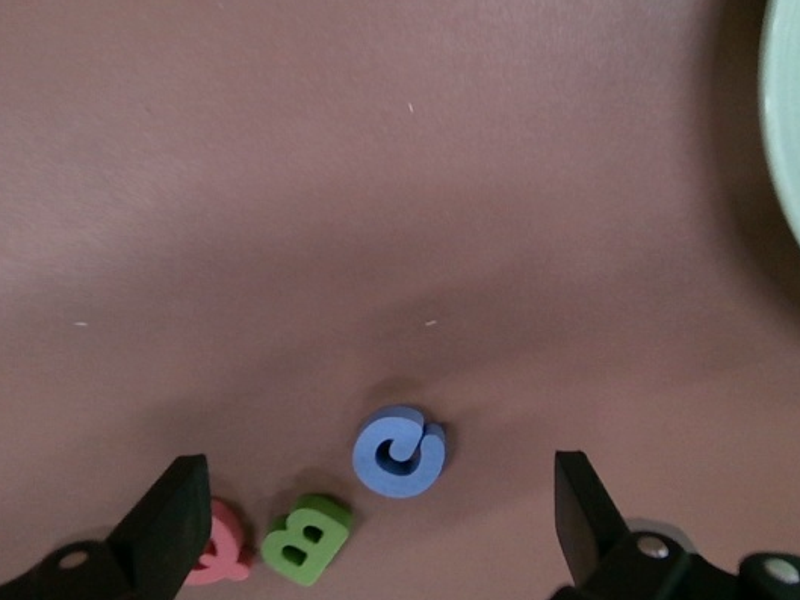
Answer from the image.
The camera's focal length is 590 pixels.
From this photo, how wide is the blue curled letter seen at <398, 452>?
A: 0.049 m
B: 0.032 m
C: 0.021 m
B

